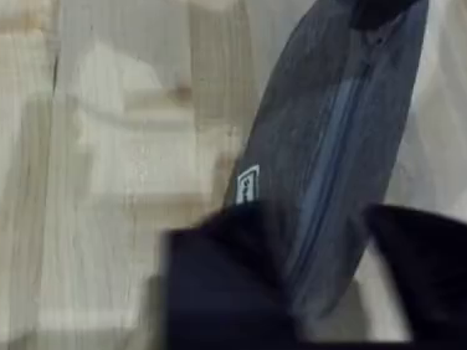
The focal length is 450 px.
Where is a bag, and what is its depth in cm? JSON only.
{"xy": [314, 163], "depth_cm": 19.2}
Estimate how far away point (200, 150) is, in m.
0.292
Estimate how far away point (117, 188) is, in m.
0.275
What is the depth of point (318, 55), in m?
0.208
